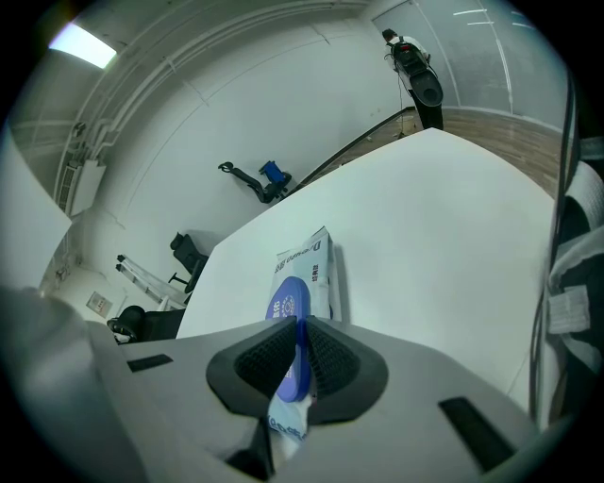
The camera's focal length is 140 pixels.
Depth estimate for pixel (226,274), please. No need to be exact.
37 centimetres

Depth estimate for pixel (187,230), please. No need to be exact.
201 centimetres

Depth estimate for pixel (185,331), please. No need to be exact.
33 centimetres

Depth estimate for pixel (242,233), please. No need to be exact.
48 centimetres

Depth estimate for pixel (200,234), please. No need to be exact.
213 centimetres

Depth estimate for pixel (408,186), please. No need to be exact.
19 centimetres

